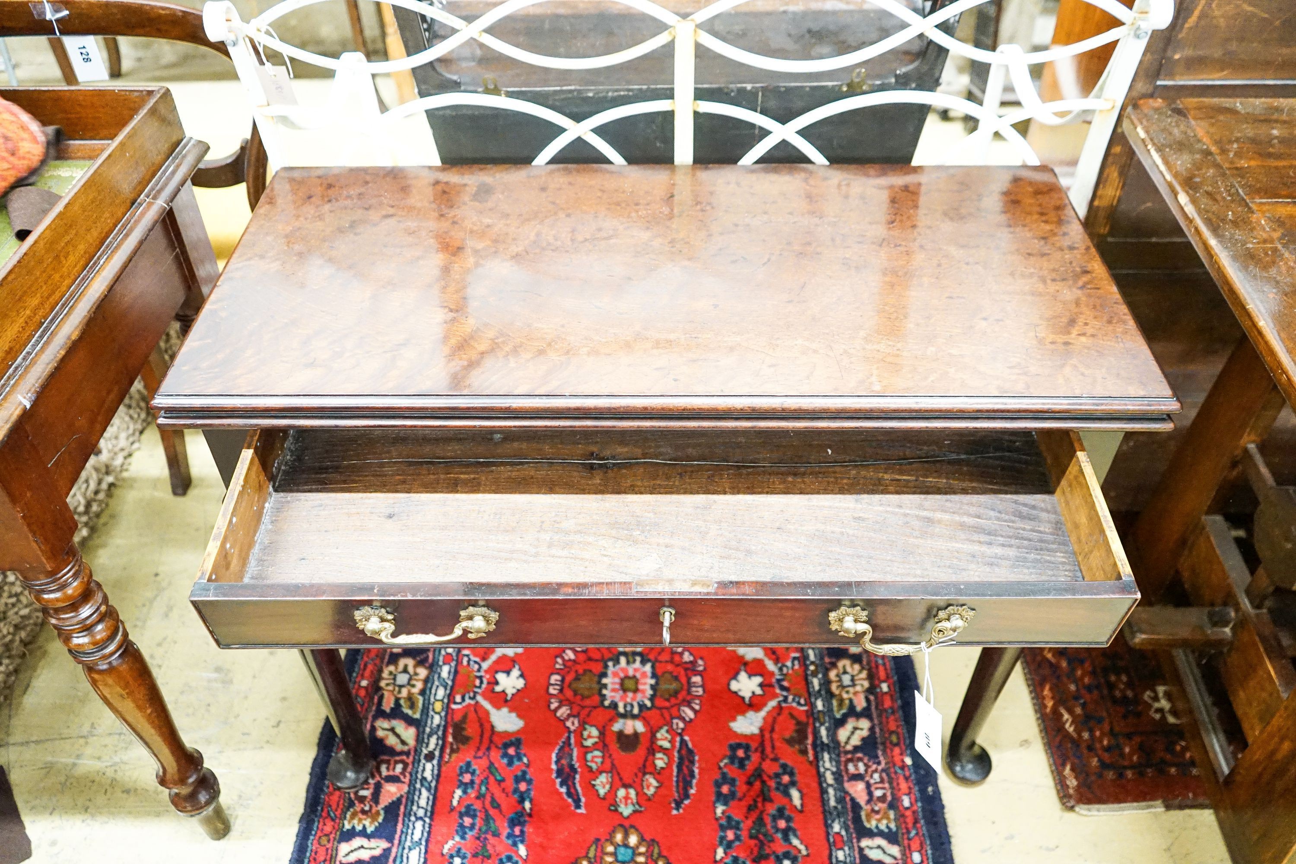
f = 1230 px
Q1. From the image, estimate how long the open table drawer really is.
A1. 807 mm.

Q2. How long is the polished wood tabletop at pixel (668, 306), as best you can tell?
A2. 820 mm.

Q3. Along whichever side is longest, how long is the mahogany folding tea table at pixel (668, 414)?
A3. 897 mm.

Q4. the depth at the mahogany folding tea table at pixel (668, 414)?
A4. 1008 mm.

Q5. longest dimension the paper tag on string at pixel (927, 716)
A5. 116 mm.

